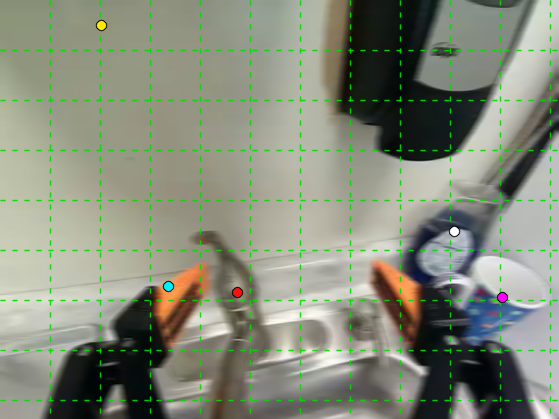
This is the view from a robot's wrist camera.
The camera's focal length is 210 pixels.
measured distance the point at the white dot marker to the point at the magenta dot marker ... 4 inches
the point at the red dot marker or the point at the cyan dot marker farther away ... the point at the red dot marker
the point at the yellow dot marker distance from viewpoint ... 6 inches
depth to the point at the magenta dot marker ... 10 inches
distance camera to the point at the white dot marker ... 12 inches
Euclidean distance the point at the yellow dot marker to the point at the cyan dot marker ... 9 inches
